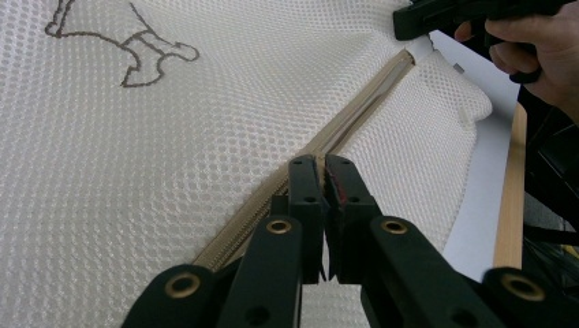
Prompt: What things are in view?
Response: White mesh fabric, a tan zipper, black gripper jaws, a hand holding a black device, and a table edge

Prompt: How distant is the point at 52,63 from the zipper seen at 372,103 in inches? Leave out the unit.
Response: 7.2

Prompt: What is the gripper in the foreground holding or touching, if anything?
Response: Its jaws are at the zipper, but it's hard to tell whether they are gripping it.

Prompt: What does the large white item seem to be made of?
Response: It seems to be made of mesh fabric.

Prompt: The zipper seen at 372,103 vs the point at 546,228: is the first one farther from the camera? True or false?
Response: False.

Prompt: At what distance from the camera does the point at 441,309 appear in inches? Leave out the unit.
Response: 1.9

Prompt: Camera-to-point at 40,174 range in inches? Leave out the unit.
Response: 4.3

